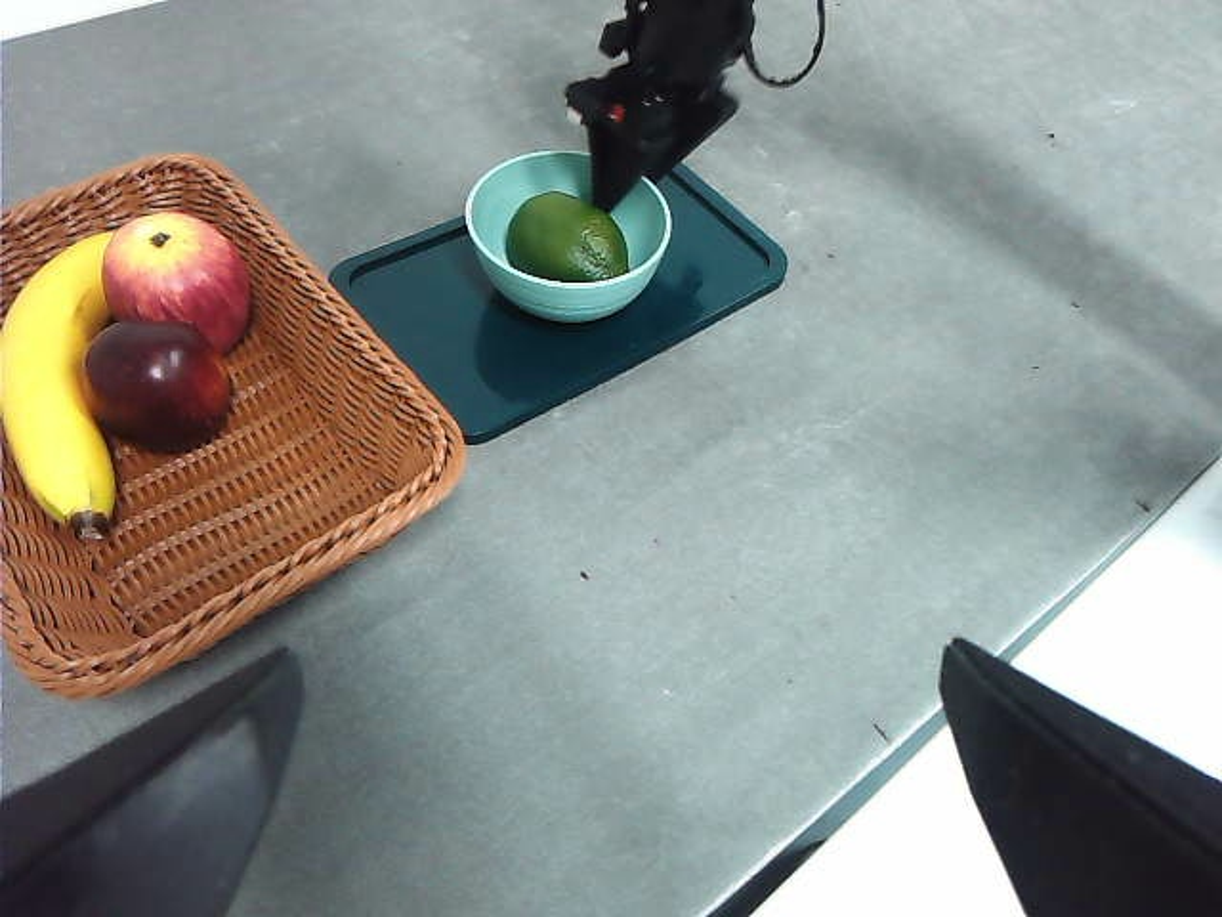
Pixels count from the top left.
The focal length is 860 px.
> What depth would a depth sensor at the camera report for the dark green avocado at pixel [566, 237]? Round it.
50 cm
> What's the depth to the banana at pixel [48, 400]? Round it.
41 cm
> The dark green avocado at pixel [566, 237]: how wide? Round it.
7 cm
> Quick check: how far is the banana at pixel [48, 400] from the dark green avocado at pixel [566, 237]? Round it.
27 cm
